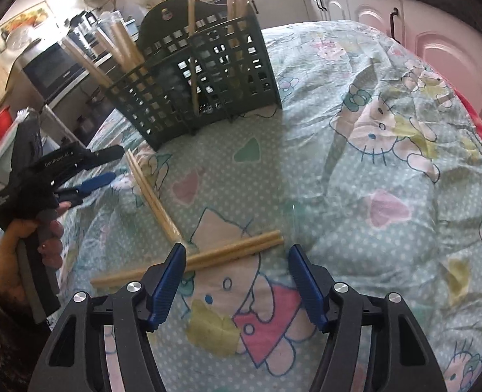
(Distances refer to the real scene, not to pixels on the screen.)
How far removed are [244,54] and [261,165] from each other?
0.352 ft

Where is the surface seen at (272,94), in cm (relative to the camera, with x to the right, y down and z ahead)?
(3.4, -10.9, 19.0)

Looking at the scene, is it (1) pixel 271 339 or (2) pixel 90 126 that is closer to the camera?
(1) pixel 271 339

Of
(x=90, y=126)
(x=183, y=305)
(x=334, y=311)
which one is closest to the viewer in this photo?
(x=334, y=311)

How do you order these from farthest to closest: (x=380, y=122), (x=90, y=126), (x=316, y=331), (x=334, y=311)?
(x=90, y=126)
(x=380, y=122)
(x=316, y=331)
(x=334, y=311)

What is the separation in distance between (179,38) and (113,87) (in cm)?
9.9

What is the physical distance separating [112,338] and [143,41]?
328 millimetres

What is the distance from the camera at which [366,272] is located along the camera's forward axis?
0.093 metres

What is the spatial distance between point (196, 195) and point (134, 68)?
14.3cm

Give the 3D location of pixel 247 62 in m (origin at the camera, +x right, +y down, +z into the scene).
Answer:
(0.007, -0.127, 0.158)

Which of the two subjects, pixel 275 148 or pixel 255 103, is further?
pixel 255 103

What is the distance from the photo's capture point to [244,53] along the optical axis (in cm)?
15.0

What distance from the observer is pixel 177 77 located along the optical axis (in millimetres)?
165

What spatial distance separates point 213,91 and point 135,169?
5.37 inches

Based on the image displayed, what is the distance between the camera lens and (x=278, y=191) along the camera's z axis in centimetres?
14.4

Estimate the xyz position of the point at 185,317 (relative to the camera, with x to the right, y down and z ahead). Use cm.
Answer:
(-3.9, 8.4, 11.5)

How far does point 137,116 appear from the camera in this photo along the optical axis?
0.648 feet

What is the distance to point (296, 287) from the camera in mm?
104

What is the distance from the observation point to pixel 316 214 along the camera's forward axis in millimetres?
125

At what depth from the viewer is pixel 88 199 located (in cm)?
24.0

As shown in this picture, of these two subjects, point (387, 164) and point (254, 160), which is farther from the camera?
point (254, 160)

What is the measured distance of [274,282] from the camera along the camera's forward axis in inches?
4.34
